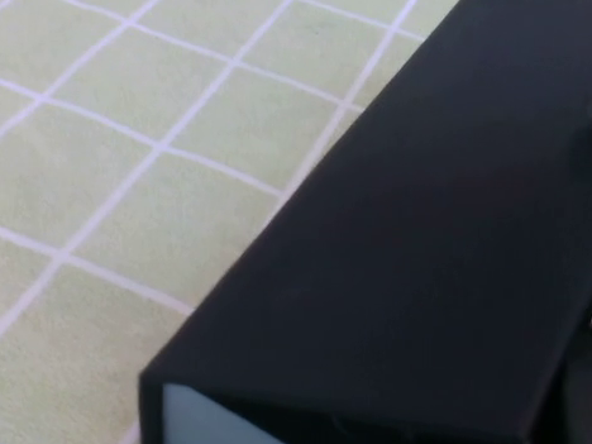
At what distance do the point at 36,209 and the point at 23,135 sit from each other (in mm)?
29

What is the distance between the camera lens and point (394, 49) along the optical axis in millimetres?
269

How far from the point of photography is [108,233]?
19.6cm

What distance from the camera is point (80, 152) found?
215mm

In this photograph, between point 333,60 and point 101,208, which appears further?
point 333,60

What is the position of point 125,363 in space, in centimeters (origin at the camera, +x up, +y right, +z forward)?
(-3.2, -3.8, 17.2)

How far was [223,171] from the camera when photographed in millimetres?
217

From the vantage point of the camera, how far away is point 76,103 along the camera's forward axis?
229mm

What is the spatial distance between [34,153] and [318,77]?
0.306 ft

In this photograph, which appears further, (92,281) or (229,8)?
(229,8)

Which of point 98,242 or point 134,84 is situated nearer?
point 98,242

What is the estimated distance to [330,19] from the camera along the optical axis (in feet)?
0.907

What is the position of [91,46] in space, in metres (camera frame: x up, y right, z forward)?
(0.057, -0.066, 0.248)

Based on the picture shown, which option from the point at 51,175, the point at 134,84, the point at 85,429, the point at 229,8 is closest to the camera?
the point at 85,429

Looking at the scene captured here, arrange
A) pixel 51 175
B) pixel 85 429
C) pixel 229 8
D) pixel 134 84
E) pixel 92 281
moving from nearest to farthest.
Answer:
pixel 85 429, pixel 92 281, pixel 51 175, pixel 134 84, pixel 229 8

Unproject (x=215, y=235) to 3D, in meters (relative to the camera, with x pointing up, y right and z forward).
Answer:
(-0.004, -0.021, 0.201)

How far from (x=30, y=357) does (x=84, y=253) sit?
3.1 centimetres

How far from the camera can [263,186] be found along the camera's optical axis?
215 millimetres

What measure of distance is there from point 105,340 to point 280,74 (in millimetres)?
114

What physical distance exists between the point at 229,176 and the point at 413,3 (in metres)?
0.120

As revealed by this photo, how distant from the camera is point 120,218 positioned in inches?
7.90

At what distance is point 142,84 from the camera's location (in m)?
0.239

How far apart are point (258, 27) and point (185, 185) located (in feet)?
0.270
